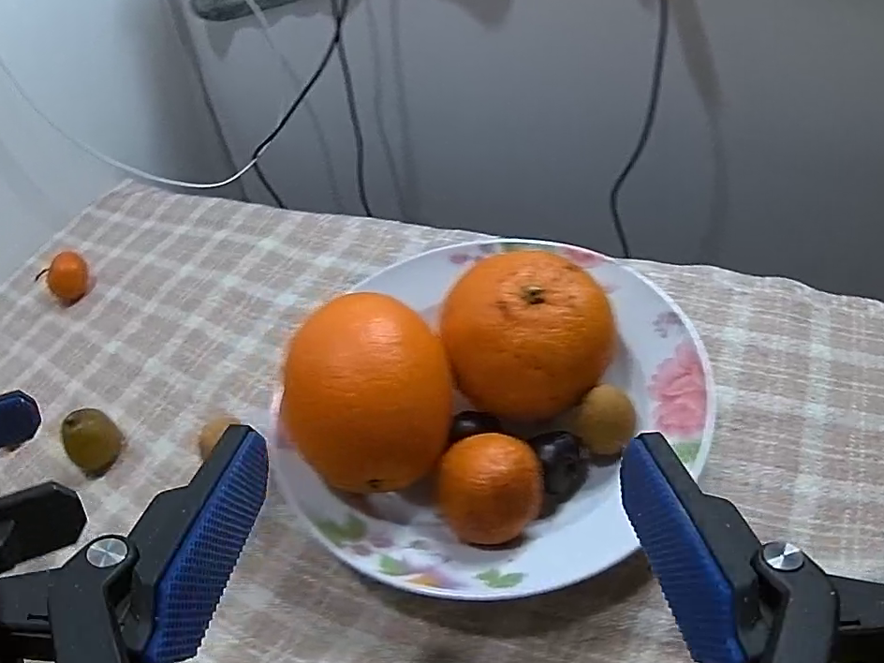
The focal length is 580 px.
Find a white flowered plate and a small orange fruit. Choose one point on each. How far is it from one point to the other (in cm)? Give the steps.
White flowered plate: pixel (390, 538), depth ≈ 19.0 cm
Small orange fruit: pixel (490, 479), depth ≈ 17.9 cm
Offset across the image ≈ 4.3 cm
Depth offset = 19.0 − 17.9 = 1.1 cm
Distance = √(offset across the image² + depth offset²) = √(4.3² + 1.1²) = 4.4 cm
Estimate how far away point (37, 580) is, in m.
0.067
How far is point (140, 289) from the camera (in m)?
0.371
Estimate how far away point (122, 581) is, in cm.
6.7
